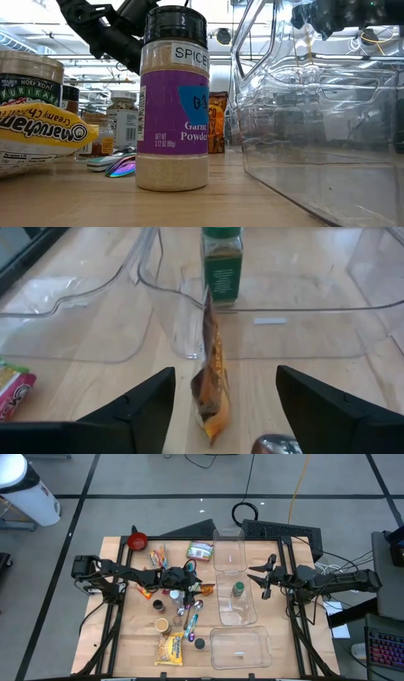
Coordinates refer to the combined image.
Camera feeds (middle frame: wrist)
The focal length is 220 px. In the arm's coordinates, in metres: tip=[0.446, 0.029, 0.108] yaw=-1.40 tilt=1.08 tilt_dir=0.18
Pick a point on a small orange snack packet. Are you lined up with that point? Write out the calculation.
Small orange snack packet: pixel (209, 388)
Spot straight below the gripper: (222, 396)
Error right in the image ≈ -0.008 m
Error up in the image ≈ -0.005 m (measured parallel to the ground, though from here the point appears above the landing spot)
Image right, in the arm's axes = (cos(yaw), sin(yaw)) = (cos(-1.40), sin(-1.40)) = (0.170, -0.985)
Image up, in the arm's axes = (-sin(yaw), cos(yaw)) = (0.985, 0.170)
Move = error right · image right + error up · image up = -0.008 · (0.170, -0.985) + (-0.005) · (0.985, 0.170) = (-0.006, 0.007) m
Target = tip + move = (0.446, 0.029) + (-0.006, 0.007) = (0.440, 0.036) m
Length of the move = √((-0.006)² + 0.007²) = 0.009 m
Lined up (within 0.02 m)? 0.009 < 0.02, so yes
